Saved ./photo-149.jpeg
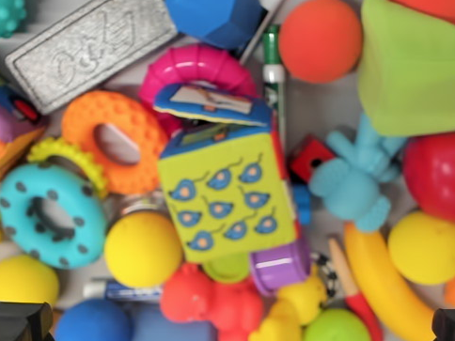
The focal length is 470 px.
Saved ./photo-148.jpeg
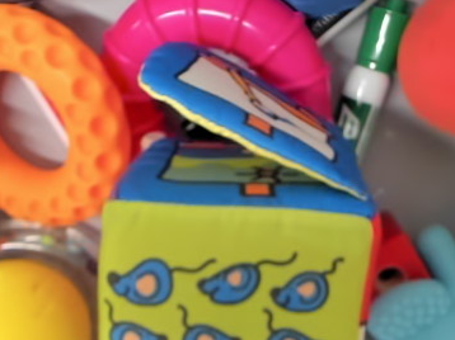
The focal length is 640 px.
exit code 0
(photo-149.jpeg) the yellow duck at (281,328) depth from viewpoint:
387 mm
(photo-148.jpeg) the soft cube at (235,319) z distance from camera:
179 mm
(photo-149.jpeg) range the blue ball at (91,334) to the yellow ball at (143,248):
91 mm
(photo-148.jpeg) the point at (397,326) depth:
257 mm
